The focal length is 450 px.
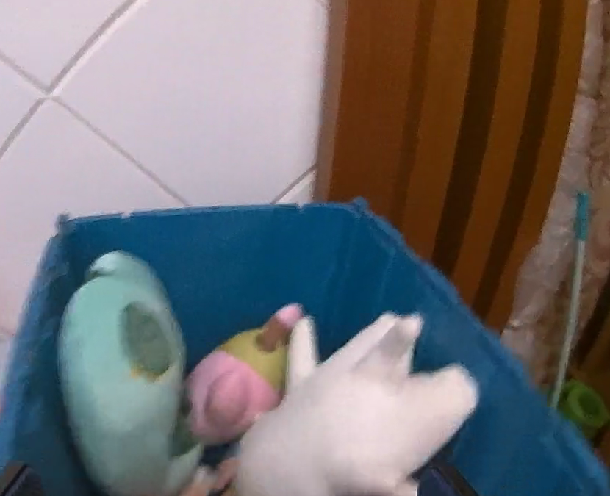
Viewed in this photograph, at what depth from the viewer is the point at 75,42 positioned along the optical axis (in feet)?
1.89

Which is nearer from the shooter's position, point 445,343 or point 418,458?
point 418,458

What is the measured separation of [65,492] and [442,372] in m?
0.33

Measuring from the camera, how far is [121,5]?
57.7 cm

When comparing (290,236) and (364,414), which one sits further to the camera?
(290,236)

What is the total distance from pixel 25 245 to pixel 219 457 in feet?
1.61

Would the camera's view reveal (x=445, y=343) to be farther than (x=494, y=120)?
No

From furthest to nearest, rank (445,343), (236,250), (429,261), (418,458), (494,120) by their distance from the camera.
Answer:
(429,261) → (494,120) → (236,250) → (445,343) → (418,458)

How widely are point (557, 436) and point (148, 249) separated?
503 millimetres

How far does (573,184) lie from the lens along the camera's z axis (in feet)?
2.82

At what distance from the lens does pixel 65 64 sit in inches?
23.02

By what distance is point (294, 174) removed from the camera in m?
0.80

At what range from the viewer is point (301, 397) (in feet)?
1.36

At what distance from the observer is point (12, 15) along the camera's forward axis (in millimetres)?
516

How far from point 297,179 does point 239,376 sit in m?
0.42

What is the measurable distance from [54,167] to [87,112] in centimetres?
10.6

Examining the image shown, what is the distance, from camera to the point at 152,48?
62.5 cm

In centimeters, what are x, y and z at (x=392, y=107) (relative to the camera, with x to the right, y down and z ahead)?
(14.0, -22.1, 68.0)

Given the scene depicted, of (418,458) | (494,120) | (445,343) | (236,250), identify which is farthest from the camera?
(494,120)

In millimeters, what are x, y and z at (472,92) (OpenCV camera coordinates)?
(276, -260, 681)

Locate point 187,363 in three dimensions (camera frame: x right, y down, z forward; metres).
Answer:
(-0.175, 0.172, 0.651)

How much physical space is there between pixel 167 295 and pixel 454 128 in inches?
20.00

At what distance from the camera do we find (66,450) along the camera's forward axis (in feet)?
1.00
